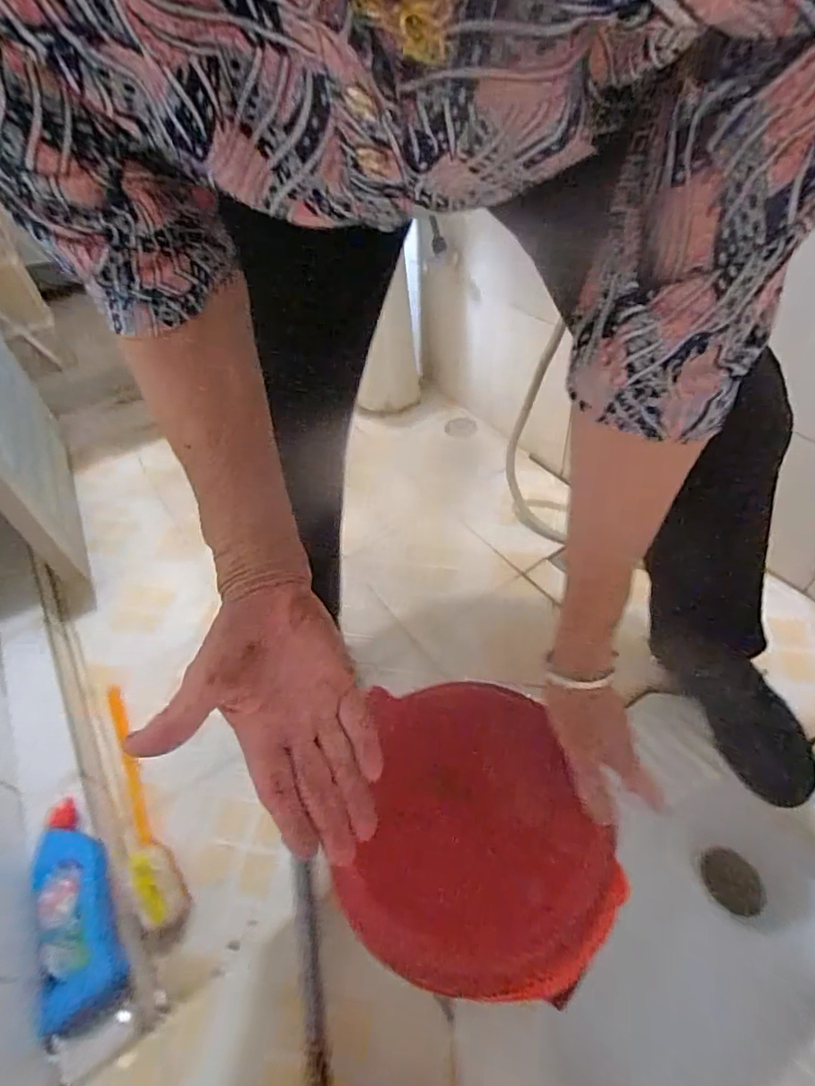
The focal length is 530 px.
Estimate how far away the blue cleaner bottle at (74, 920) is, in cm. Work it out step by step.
Edge pixels: (66, 798), (80, 1033)
Physical size ≈ 28.4 cm
Size in pixels = √((80 - 66)² + (1033 - 798)²) = 235 px
Depth = focal length × physical size / size in pixels = 530 × 28.4 / 235 = 64.1 cm
